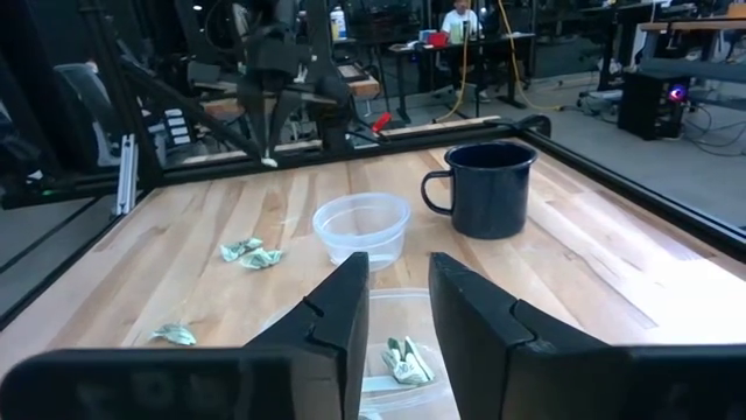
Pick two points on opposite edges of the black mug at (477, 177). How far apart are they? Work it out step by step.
Physical span ≈ 12.0 cm
Opposite edges: (467, 235), (484, 143)
Span in pixels = √((484 - 467)² + (235 - 143)²) = 94 px
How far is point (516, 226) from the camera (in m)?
0.440
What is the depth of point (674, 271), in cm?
35.3
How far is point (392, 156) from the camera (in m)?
0.751
